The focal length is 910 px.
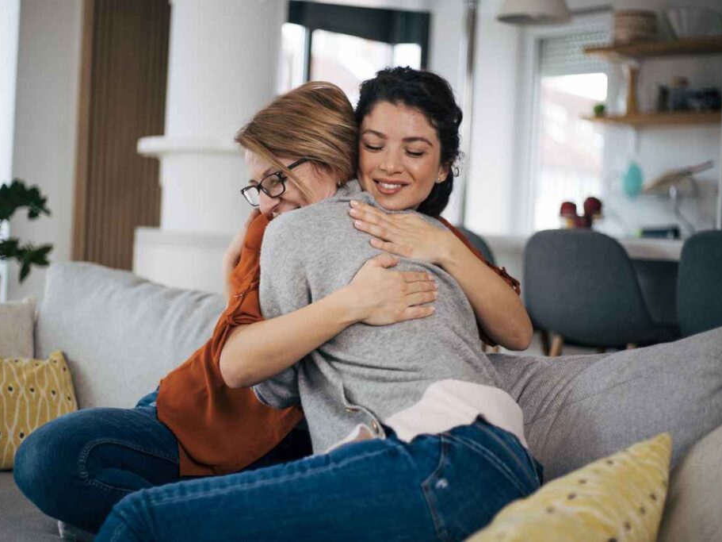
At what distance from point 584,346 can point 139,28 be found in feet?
12.9

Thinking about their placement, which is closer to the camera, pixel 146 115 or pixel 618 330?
pixel 618 330

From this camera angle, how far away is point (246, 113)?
11.4 ft

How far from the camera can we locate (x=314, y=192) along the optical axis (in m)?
1.49

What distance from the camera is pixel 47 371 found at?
2147 millimetres

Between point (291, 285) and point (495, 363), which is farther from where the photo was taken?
point (495, 363)

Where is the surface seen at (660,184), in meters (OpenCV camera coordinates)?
(1.77, -0.51, 5.38)

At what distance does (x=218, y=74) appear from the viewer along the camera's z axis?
3.45 m

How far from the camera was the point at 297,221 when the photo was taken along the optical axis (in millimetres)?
1326

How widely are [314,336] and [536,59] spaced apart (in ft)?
18.5

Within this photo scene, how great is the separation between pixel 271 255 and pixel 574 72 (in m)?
5.39

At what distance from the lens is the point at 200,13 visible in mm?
3430

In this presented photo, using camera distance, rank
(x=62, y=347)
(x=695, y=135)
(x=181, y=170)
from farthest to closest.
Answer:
(x=695, y=135), (x=181, y=170), (x=62, y=347)

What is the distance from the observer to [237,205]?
137 inches

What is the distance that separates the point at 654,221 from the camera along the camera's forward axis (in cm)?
564

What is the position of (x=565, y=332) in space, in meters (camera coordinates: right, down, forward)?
(0.79, 0.24, 3.53)

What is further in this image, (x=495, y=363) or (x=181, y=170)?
(x=181, y=170)

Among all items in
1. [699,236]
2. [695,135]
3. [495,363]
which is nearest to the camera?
[495,363]

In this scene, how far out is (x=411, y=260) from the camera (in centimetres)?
135

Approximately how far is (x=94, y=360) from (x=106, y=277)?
260mm

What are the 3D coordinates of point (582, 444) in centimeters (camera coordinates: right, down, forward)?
(33, 26, 137)

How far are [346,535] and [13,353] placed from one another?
56.2 inches

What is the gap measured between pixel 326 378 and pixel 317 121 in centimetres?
43
